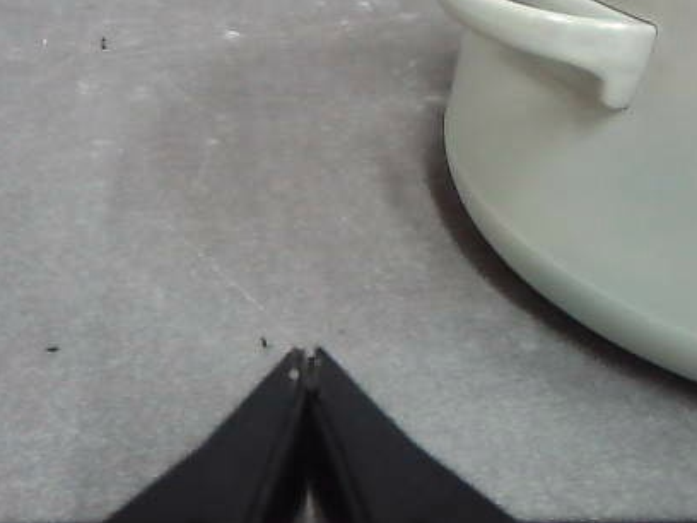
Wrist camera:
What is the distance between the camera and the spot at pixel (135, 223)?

About 0.317 meters.

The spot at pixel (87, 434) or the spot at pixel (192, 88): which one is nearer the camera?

I'd say the spot at pixel (87, 434).

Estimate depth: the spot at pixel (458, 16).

I'd estimate 0.219 meters.

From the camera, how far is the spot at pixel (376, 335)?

It's 0.280 meters away.

